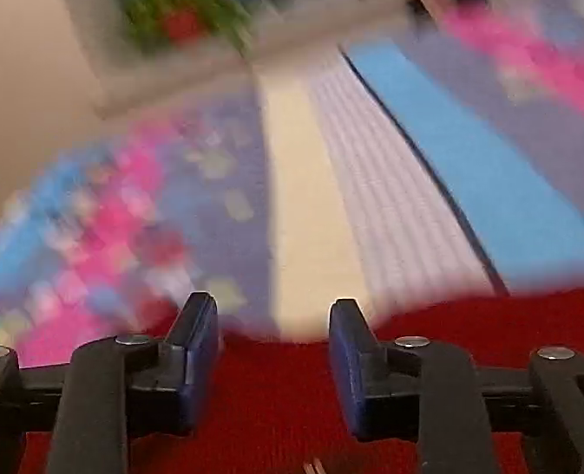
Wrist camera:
Q: Depth estimate for the spot at x=451, y=430, please. [mm] No need to be exact.
A: 75mm
Q: Work out which of the spot at x=542, y=234 and the spot at x=558, y=306 is closer to the camera.
A: The spot at x=558, y=306
Q: Depth-wise, how much farther is the spot at x=355, y=70 than the spot at x=583, y=11? [mm] No need to be exact.
A: 206mm
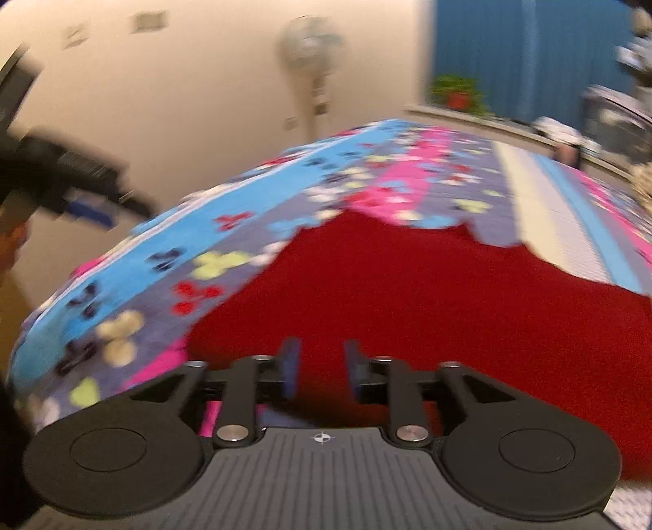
Q: Depth estimate for the spot at x=384, y=333, please. [mm] No need to be exact.
A: 278mm
Q: Work out which of the spot at x=567, y=393 and the spot at x=401, y=120 is closer to the camera.
A: The spot at x=567, y=393
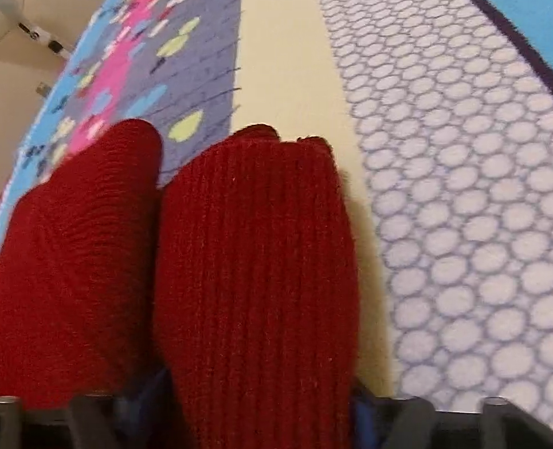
Q: Depth estimate for the spot at x=468, y=377, please. [mm] No need to be exact.
A: 149mm
Q: Work out which of the spot at x=341, y=153 and the spot at x=509, y=272 is closer to the camera.
A: The spot at x=509, y=272
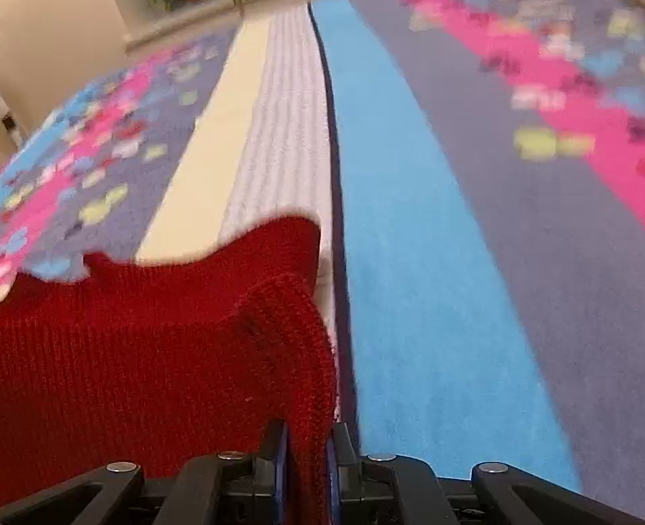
Q: Depth estimate for the spot at x=284, y=160, please. [mm] No need to be exact.
A: 536mm
Q: Work out which of the spot at x=38, y=157 and the spot at x=110, y=195 is closer to the camera.
A: The spot at x=110, y=195
